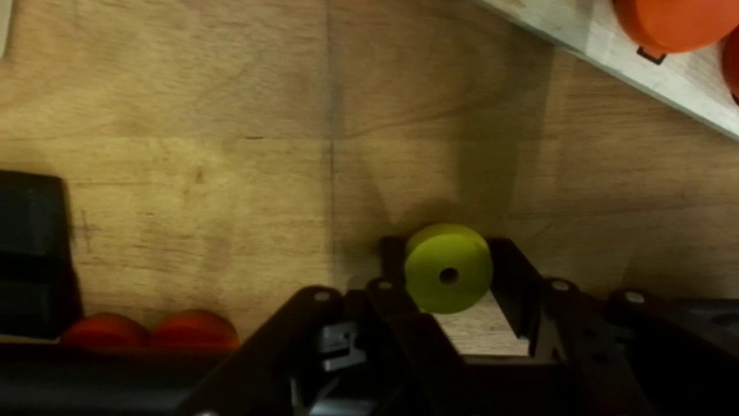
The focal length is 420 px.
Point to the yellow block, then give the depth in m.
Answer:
(450, 260), 0.157 m

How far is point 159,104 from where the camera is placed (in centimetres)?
14.9

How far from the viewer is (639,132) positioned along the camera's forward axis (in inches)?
6.01

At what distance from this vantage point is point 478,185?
160 mm

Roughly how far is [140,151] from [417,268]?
111mm

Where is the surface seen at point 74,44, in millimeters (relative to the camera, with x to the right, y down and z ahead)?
(-99, -55, 142)

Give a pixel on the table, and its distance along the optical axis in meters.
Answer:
(231,190), 0.160 meters

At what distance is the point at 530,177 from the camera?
15.9 centimetres

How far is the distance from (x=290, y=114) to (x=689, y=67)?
13.0 cm

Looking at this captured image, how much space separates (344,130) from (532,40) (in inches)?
2.76

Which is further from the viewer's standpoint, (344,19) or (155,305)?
(155,305)

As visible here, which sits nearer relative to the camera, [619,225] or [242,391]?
[242,391]

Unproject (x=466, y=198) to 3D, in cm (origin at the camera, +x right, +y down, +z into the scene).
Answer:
(3.6, -0.5, 16.2)

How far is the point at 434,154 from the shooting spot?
0.510 feet

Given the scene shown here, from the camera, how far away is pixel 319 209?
0.535 feet

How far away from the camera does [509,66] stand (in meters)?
0.144

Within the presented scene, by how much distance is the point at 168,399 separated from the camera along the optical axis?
0.153 metres

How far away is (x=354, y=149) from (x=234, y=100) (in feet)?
0.148

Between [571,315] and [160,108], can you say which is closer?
[571,315]
